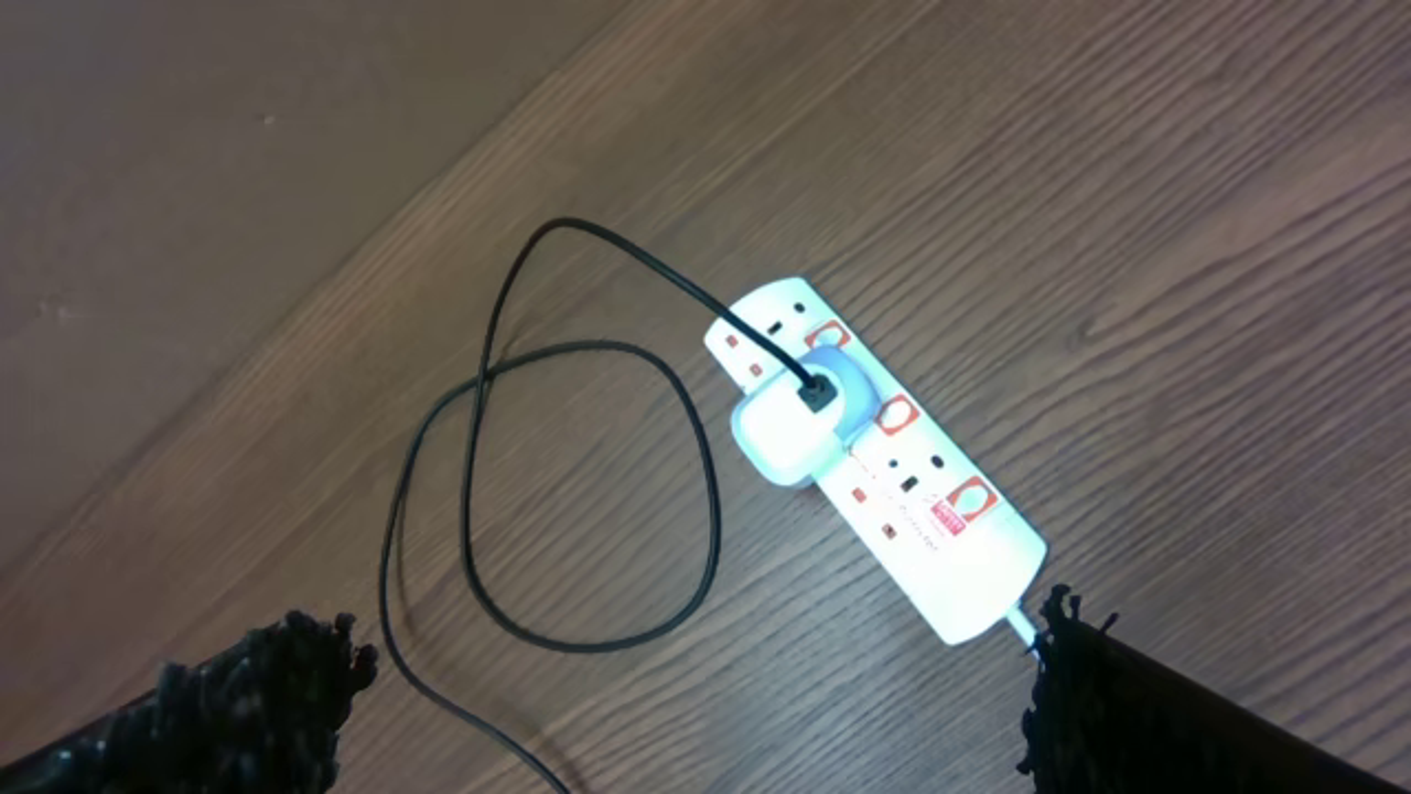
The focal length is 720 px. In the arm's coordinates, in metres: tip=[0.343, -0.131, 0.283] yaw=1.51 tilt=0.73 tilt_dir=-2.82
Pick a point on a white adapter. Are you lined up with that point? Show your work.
White adapter: pixel (777, 433)
Where the gripper would land if lowered vertically: (883, 592)
Offset right in the image: about -0.041 m
Offset up in the image: about 0.076 m
Image right, in the arm's axes = (cos(yaw), sin(yaw)) = (cos(1.51), sin(1.51)) = (0.061, 0.998)
Image up, in the arm's axes = (-sin(yaw), cos(yaw)) = (-0.998, 0.061)
Move = offset right * image right + offset up * image up = -0.041 * (0.061, 0.998) + 0.076 * (-0.998, 0.061) = (-0.078, -0.036) m
Goal = tip + move = (0.343, -0.131) + (-0.078, -0.036) = (0.265, -0.167) m
Length of the move = sqrt((-0.078)^2 + (-0.036)^2) = 0.086 m
Lined up (within 0.02 m)? 0.086 >= 0.02, so no
